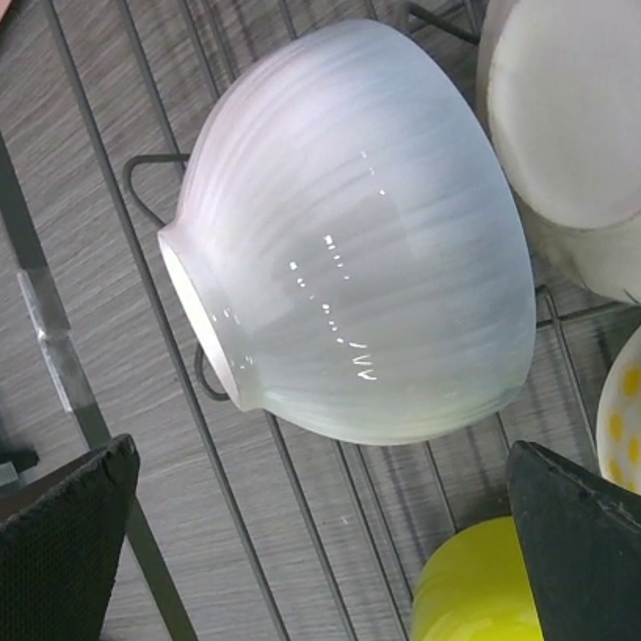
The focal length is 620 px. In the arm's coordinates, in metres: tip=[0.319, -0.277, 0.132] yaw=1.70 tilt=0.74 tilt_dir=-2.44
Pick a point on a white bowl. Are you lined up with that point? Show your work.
White bowl: pixel (347, 257)
Where the gripper would land, going straight down: (346, 436)
Gap right in the image ~ 0.007 m
Gap up in the image ~ 0.046 m
Image right, in the arm's axes = (cos(yaw), sin(yaw)) = (cos(1.70), sin(1.70)) = (-0.129, 0.992)
Image up, in the arm's axes = (-sin(yaw), cos(yaw)) = (-0.992, -0.129)
Move = gap right * image right + gap up * image up = 0.007 * (-0.129, 0.992) + 0.046 * (-0.992, -0.129) = (-0.047, 0.001) m
Target = tip + move = (0.319, -0.277) + (-0.047, 0.001) = (0.272, -0.276) m
Distance to move = sqrt((-0.047)**2 + 0.001**2) = 0.047 m
Lined up (within 0.02 m)? 0.047 >= 0.02, so no
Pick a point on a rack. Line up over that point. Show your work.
Rack: pixel (583, 331)
Where the gripper would land, going straight down: (346, 436)
Gap right in the image ~ 0.047 m
Gap up in the image ~ 0.013 m
Image right, in the arm's axes = (cos(yaw), sin(yaw)) = (cos(1.70), sin(1.70)) = (-0.129, 0.992)
Image up, in the arm's axes = (-sin(yaw), cos(yaw)) = (-0.992, -0.129)
Move = gap right * image right + gap up * image up = 0.047 * (-0.129, 0.992) + 0.013 * (-0.992, -0.129) = (-0.019, 0.045) m
Target = tip + move = (0.319, -0.277) + (-0.019, 0.045) = (0.300, -0.232) m
Distance to move = sqrt((-0.019)**2 + 0.045**2) = 0.049 m
Already lined up (within 0.02 m)? 0.049 >= 0.02, so no
